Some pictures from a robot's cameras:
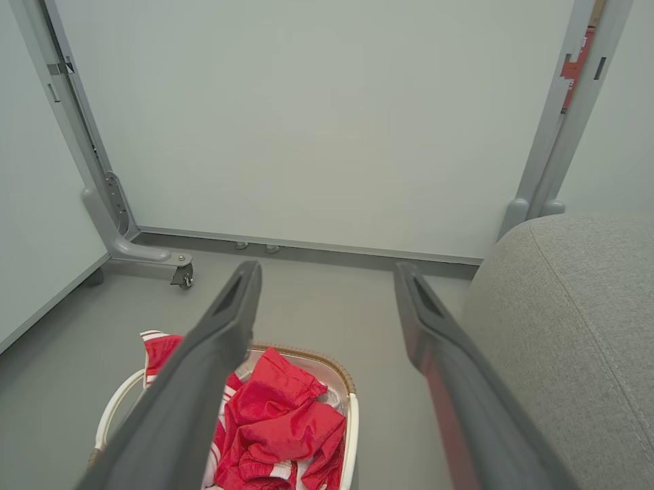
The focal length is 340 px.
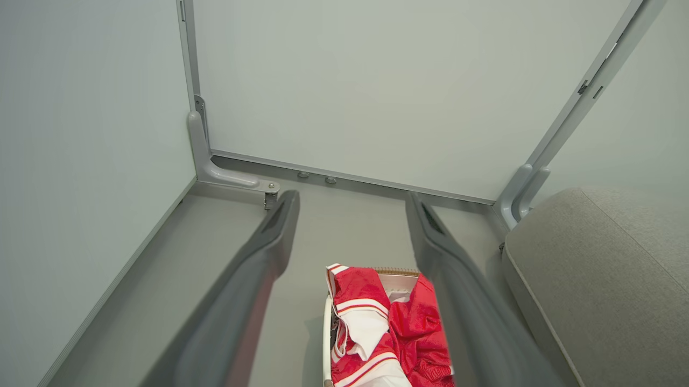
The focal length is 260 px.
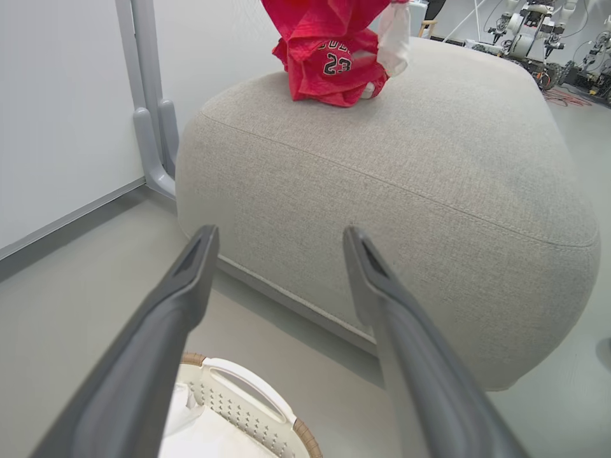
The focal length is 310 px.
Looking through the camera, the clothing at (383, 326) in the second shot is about 46.5 cm away.
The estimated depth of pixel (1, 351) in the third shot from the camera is 43.6 cm.
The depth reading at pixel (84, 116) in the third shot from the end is 80.3 cm.
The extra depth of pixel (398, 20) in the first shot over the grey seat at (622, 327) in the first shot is 33.3 cm.
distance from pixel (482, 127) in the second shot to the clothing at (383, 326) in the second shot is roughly 63.1 cm
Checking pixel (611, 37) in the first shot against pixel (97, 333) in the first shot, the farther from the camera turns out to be pixel (97, 333) in the first shot.
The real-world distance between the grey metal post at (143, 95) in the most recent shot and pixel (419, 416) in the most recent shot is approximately 78.6 cm.
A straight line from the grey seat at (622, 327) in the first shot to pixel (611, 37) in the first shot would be 55.0 cm long.
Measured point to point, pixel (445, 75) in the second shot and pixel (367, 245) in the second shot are 50.3 cm apart.
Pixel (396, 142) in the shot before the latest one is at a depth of 79.6 cm.
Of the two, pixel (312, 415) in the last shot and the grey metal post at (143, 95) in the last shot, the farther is the grey metal post at (143, 95) in the last shot.
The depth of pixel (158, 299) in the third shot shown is 7.6 cm.
